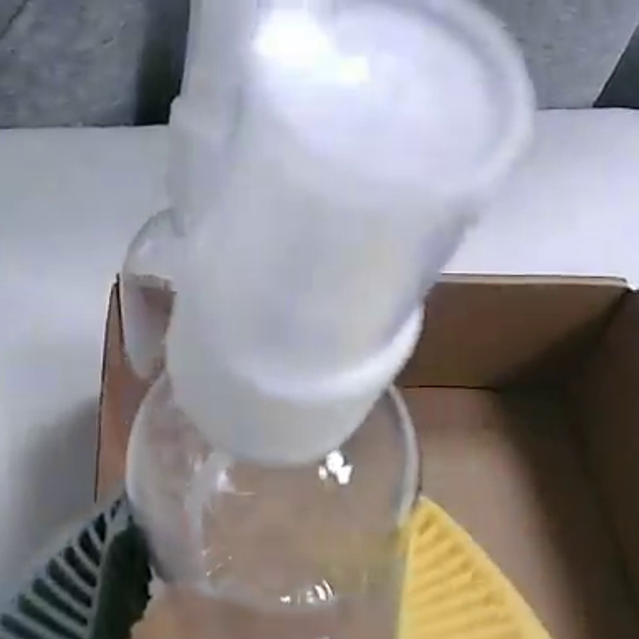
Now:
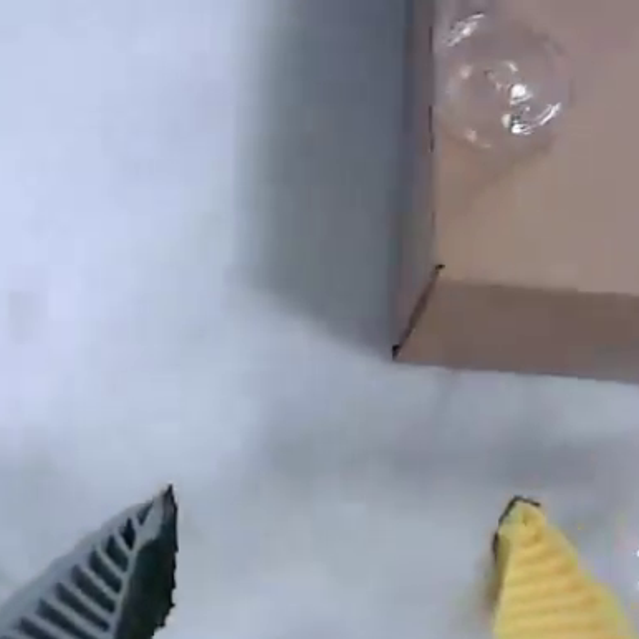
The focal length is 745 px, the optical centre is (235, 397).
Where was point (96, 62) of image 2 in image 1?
out of view
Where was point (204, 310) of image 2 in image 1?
out of view
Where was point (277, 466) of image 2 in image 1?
out of view
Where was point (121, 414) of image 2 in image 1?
out of view
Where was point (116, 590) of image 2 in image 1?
on the gripper
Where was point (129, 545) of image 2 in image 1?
on the gripper
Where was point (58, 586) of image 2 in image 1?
on the gripper
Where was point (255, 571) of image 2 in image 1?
out of view
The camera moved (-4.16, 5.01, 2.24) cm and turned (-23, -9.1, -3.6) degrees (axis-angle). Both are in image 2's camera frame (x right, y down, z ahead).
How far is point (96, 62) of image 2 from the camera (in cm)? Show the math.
Match in image 1: out of view, so can't triangulate
Depth by eye ≈ 21.2 cm
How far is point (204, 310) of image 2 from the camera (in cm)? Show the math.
Match in image 1: out of view, so can't triangulate
Depth by eye ≈ 19.1 cm
